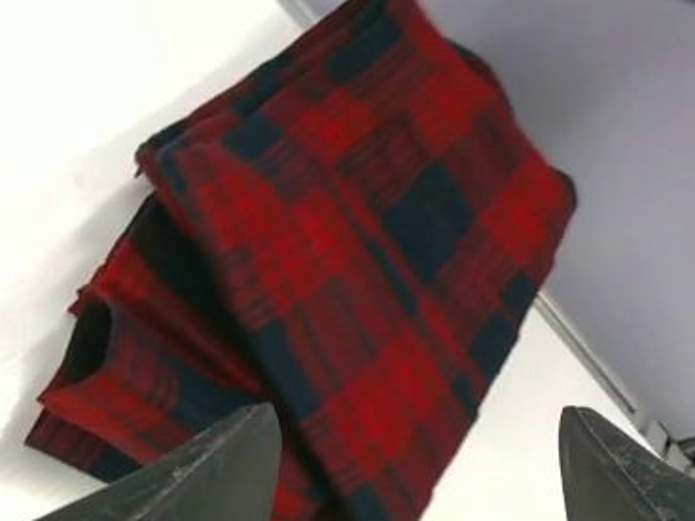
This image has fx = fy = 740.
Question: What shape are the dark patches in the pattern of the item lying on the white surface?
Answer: Roughly square or rectangular

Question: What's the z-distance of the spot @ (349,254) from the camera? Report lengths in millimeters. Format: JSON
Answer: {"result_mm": 350}

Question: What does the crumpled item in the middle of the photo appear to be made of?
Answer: It appears to be made of soft woven fabric.

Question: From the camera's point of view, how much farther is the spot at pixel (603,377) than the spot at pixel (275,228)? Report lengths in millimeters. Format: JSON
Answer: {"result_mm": 250}

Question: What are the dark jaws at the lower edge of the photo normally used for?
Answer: They are normally used for gripping and picking up objects.

